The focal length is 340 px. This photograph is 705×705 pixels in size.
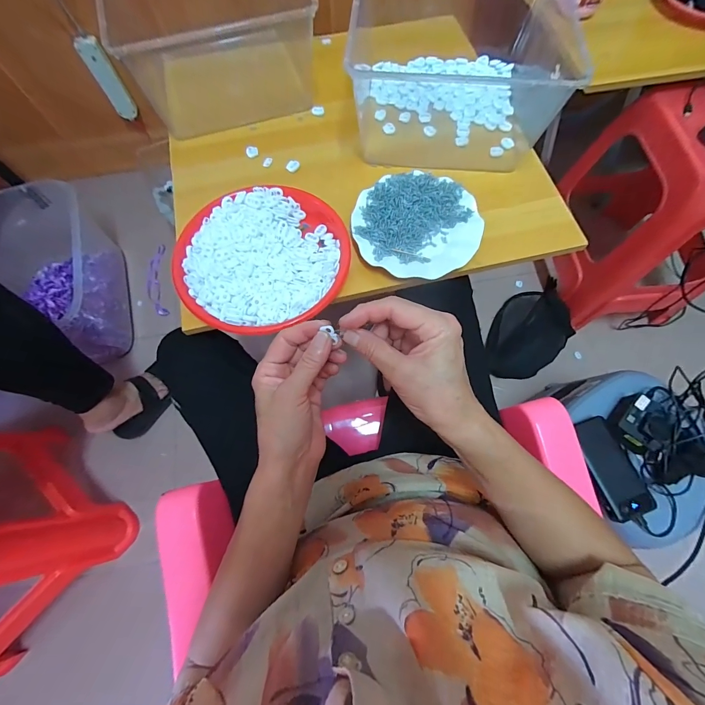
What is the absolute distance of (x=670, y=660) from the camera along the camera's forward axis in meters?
0.186

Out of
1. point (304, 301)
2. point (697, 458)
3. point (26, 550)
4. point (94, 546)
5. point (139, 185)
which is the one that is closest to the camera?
point (304, 301)

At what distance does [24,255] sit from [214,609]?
132.8 cm

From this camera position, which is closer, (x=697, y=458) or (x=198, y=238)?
(x=198, y=238)

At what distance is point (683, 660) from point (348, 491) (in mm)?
272

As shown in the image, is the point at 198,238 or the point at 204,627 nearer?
the point at 204,627

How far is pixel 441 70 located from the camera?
590mm

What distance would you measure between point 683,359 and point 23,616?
66.20 inches

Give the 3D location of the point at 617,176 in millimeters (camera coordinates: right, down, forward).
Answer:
(829, -550, 1052)

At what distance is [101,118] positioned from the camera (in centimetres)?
112.3

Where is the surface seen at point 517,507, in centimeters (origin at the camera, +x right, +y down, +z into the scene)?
(14.2, 13.3, 28.9)

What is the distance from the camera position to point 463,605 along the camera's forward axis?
0.742 ft

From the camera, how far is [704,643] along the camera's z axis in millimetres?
198

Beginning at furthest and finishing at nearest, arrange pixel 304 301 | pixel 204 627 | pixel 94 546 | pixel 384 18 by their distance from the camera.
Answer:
pixel 384 18 → pixel 94 546 → pixel 304 301 → pixel 204 627

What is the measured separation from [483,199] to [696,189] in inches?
15.46

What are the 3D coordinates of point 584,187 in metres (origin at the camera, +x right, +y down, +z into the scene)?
(0.782, -0.554, 1.133)

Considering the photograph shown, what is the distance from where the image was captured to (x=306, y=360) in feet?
0.906

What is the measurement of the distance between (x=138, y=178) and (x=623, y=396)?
4.401 feet

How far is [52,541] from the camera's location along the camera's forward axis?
2.091 feet

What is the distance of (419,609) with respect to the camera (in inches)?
8.60

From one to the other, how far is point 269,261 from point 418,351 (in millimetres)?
291

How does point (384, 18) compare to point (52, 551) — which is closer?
point (52, 551)

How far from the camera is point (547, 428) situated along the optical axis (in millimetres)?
402
